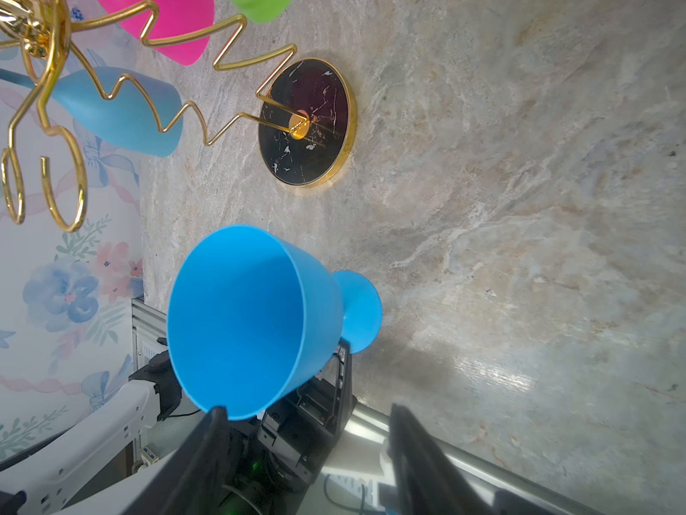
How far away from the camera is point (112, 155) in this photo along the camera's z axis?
615mm

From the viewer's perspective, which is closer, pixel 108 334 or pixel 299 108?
pixel 299 108

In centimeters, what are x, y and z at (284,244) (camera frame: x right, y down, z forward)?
(-2.9, -0.6, 13.5)

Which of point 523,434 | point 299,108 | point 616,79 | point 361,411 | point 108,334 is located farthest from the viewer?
point 108,334

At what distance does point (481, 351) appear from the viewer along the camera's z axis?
0.343m

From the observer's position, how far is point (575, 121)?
11.34 inches

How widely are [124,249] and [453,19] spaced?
2.570 feet

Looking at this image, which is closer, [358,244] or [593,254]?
[593,254]

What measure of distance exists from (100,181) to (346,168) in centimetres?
60.2

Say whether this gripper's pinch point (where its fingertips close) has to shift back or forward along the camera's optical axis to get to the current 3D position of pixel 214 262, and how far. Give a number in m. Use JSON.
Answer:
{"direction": "forward", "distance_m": 0.064}

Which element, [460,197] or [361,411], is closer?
[460,197]

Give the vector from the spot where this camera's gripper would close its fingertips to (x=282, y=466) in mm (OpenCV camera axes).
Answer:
(-45, 134, 172)

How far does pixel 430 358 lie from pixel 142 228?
2.204 ft

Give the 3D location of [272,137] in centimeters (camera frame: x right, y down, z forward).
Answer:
(-10.7, -16.5, 41.5)

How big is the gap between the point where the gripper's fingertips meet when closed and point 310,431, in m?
0.200

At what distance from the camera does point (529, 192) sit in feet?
1.011

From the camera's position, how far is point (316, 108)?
0.378m

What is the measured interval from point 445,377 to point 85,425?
1.509 feet

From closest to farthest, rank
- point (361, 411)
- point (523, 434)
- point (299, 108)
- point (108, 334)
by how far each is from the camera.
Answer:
point (523, 434) < point (299, 108) < point (361, 411) < point (108, 334)

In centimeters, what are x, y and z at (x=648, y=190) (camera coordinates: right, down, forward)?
(25.0, -5.2, 27.4)

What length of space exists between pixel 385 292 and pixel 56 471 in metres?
0.424

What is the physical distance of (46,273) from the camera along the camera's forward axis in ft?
1.742

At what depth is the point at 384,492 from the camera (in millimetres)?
259

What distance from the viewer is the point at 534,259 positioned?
31.3 centimetres

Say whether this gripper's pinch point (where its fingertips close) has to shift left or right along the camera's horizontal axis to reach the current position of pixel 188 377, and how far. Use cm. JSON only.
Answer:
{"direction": "left", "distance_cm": 6.5}

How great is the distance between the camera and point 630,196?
27.9 cm

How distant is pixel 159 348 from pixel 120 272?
0.683 feet
